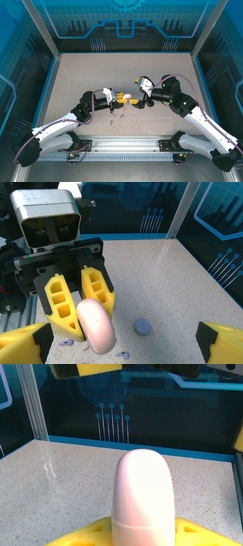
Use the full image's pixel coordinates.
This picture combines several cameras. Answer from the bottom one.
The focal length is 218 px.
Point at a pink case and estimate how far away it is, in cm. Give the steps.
Pixel: (143, 513)
Endpoints: (111, 517), (175, 517)
Apparent size = 175 - 111 = 64 px
Actual size ~ 1.9 cm
Depth = focal length * actual size / apparent size = 218 * 1.9 / 64 = 6.5 cm
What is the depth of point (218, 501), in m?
0.495
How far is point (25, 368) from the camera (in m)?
0.742
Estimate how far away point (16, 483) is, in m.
0.573
